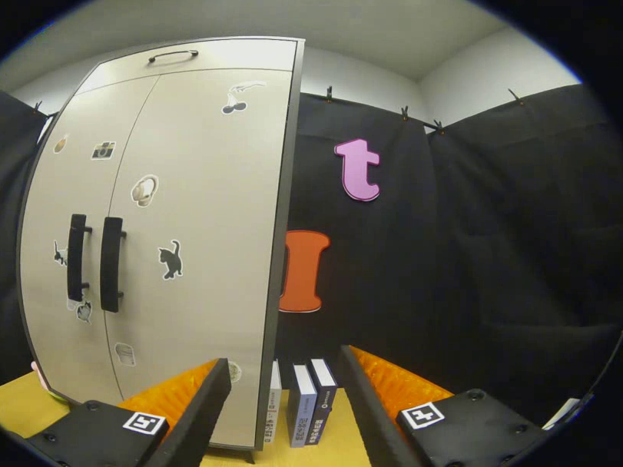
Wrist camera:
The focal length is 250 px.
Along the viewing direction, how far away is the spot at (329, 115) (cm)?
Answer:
96 centimeters
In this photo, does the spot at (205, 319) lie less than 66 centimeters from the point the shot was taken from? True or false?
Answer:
true
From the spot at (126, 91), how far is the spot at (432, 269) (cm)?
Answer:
118 centimeters
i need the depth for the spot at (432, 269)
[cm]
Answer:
93 centimeters
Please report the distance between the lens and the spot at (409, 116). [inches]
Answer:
43 inches
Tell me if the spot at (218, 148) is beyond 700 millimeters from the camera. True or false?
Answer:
false
